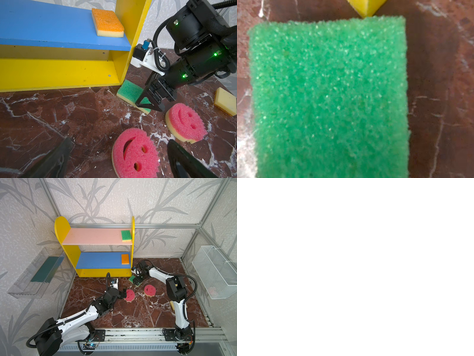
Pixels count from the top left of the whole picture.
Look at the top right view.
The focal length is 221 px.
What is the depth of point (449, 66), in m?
0.110
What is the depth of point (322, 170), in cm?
9.6
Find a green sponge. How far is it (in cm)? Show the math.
Location: (329, 114)
Edges: (255, 147), (408, 142)
Size in pixels = sqrt((408 - 255)^2 + (147 - 142)^2) = 153 px
Real size ≈ 6.7 cm
Depth = focal length * real size / size in pixels = 221 * 6.7 / 153 = 9.7 cm
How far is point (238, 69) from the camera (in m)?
0.119
